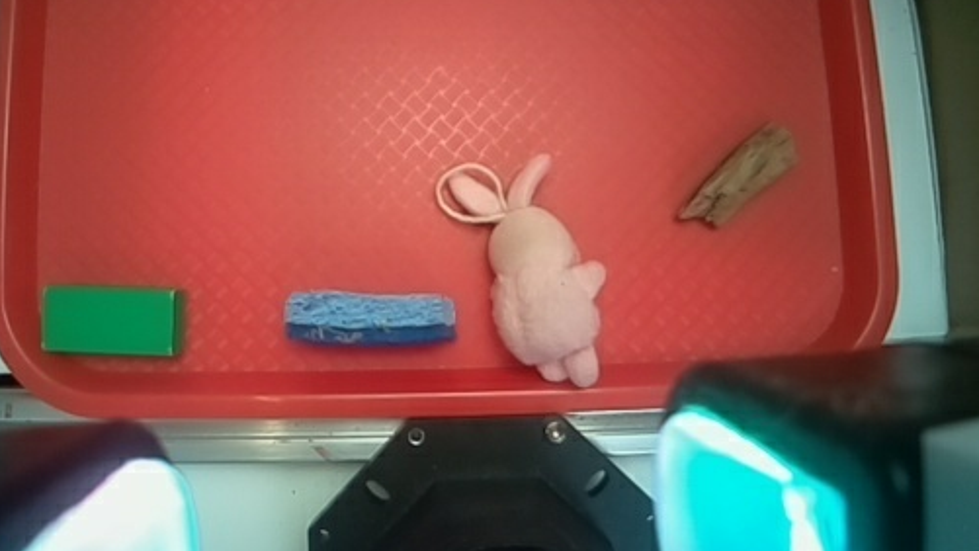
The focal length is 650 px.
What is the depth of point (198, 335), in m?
0.298
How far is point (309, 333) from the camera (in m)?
0.286
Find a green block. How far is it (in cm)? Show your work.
Pixel: (112, 321)
Opposite edges: (110, 356), (113, 288)
Size in pixels = sqrt((113 - 110)^2 + (356 - 288)^2) = 68 px
Actual size ≈ 3.1 cm
Depth = focal length * actual size / size in pixels = 650 * 3.1 / 68 = 29.6 cm
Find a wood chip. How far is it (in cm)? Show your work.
Pixel: (741, 176)
Opposite edges: (692, 219), (791, 134)
Size in pixels = sqrt((791 - 692)^2 + (219 - 134)^2) = 130 px
Actual size ≈ 6.4 cm
Depth = focal length * actual size / size in pixels = 650 * 6.4 / 130 = 32.0 cm
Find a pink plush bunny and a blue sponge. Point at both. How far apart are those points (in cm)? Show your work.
Pink plush bunny: at (542, 292), depth ≈ 27.9 cm
Blue sponge: at (370, 317), depth ≈ 28.2 cm
Difference across the image ≈ 7.5 cm
Depth difference = 28.2 - 27.9 = 0.3 cm
Straight-line distance = sqrt(difference across the image^2 + depth difference^2) = sqrt(7.5^2 + 0.3^2) = 7.5 cm
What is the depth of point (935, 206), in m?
0.312
